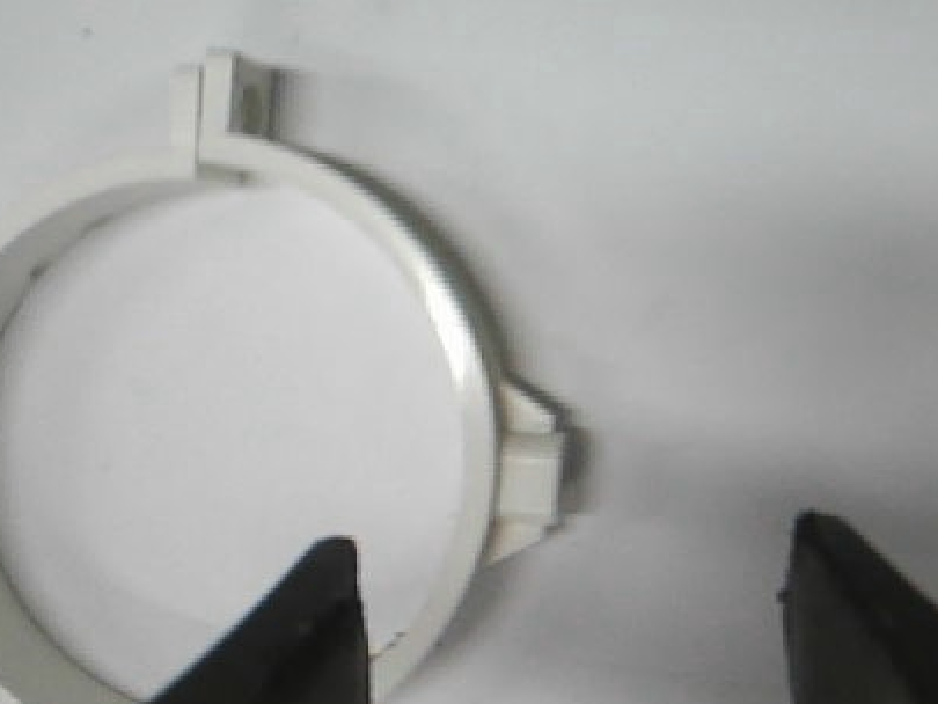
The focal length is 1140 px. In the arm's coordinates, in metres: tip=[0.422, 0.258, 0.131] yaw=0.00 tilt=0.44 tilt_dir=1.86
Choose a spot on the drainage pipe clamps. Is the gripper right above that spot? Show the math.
Drainage pipe clamps: at (209, 448)
Where the gripper would land: (666, 498)
Error right in the image ≈ -0.092 m
Error up in the image ≈ 0.012 m
Image right, in the arm's axes = (cos(yaw), sin(yaw)) = (cos(0.00), sin(0.00)) = (1.000, 0.000)
Image up, in the arm's axes = (-sin(yaw), cos(yaw)) = (0.000, 1.000)
Move = error right · image right + error up · image up = -0.092 · (1.000, 0.000) + 0.012 · (0.000, 1.000) = (-0.092, 0.012) m
Target = tip + move = (0.422, 0.258) + (-0.092, 0.012) = (0.330, 0.270) m
Length of the move = √((-0.092)² + 0.012²) = 0.093 m
Lined up (within 0.02 m)? 0.093 ≥ 0.02, so no
